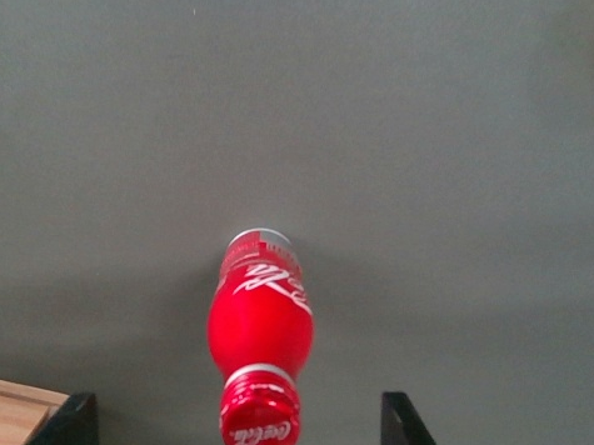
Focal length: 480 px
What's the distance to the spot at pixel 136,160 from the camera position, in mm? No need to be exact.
It's about 313 millimetres away.
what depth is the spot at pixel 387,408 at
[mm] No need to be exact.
The camera is 127 millimetres from the spot at pixel 387,408.
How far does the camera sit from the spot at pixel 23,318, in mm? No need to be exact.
Maybe 323 millimetres.
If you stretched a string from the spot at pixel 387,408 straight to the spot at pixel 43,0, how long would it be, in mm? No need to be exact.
approx 305 millimetres
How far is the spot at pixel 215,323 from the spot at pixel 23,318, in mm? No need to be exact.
Roughly 195 millimetres in a straight line.
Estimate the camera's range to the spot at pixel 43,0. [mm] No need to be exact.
I'd say 288 millimetres.
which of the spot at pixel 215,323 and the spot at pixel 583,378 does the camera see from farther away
I think the spot at pixel 583,378.
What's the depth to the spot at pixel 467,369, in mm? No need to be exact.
It's roughly 368 millimetres from the lens.
